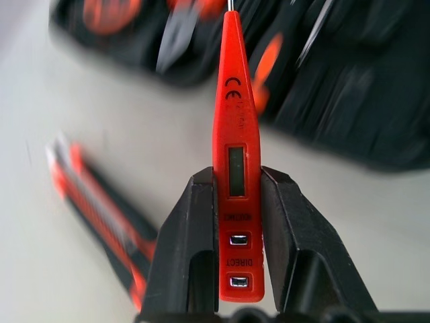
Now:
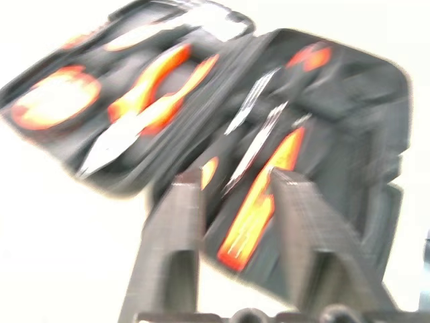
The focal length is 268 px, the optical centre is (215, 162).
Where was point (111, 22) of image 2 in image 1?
out of view
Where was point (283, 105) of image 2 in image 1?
out of view
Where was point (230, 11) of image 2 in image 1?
out of view
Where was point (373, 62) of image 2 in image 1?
out of view
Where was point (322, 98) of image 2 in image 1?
out of view
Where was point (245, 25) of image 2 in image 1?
out of view
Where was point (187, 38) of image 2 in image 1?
out of view
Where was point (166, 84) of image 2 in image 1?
out of view
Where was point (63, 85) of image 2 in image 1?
out of view
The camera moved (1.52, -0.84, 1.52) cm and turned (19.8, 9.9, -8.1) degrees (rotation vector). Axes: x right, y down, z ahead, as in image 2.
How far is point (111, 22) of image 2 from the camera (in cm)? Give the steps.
In image 1: out of view, so can't triangulate
Depth by eye ≈ 27.1 cm
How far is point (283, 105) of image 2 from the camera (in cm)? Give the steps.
In image 1: out of view, so can't triangulate
Depth by eye ≈ 21.7 cm
